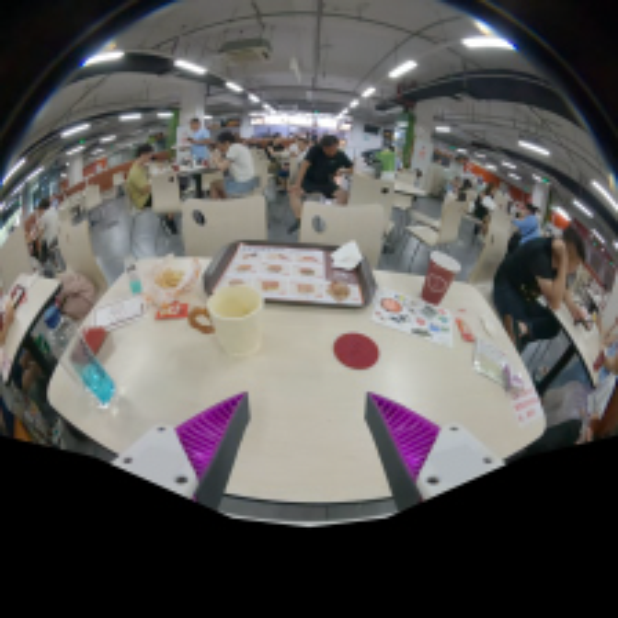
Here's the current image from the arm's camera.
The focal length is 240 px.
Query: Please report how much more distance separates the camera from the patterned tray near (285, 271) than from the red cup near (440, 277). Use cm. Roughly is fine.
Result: 9 centimetres.
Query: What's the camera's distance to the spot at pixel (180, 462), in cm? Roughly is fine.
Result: 7 centimetres.
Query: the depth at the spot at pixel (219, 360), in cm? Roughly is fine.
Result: 41 centimetres.
